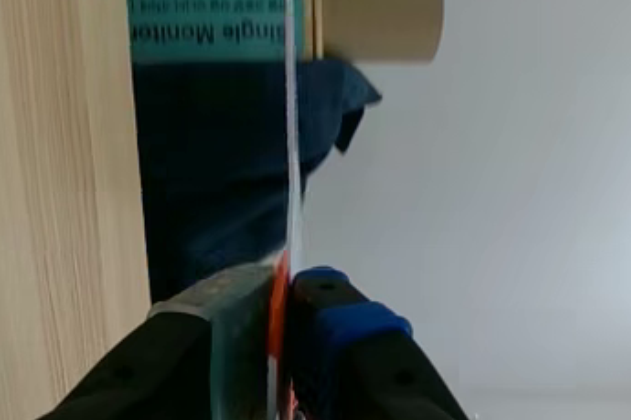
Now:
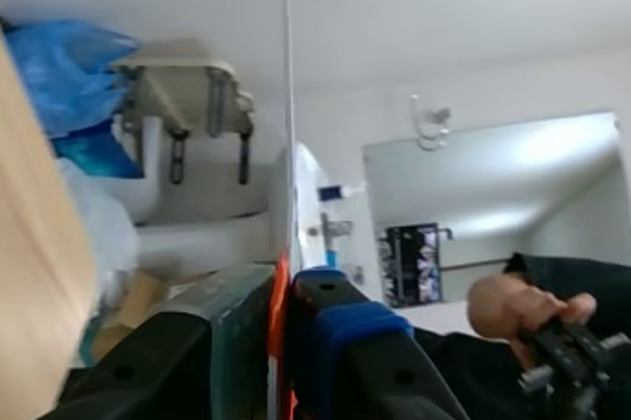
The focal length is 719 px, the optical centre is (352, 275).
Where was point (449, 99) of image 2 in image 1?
out of view
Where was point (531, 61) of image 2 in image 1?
[585, 399]
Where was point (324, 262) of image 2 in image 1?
out of view
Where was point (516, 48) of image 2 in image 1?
[572, 386]
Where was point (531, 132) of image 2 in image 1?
out of view
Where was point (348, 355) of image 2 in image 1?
on the gripper
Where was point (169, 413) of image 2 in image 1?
on the gripper
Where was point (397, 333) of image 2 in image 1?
on the gripper
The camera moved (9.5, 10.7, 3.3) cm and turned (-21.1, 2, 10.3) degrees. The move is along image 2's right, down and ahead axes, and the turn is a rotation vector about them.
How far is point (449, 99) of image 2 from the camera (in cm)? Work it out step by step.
Same point in image 1: out of view, so can't triangulate
Depth ≈ 258.1 cm
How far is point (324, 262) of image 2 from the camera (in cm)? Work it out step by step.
Same point in image 1: out of view, so can't triangulate
Depth ≈ 247.9 cm
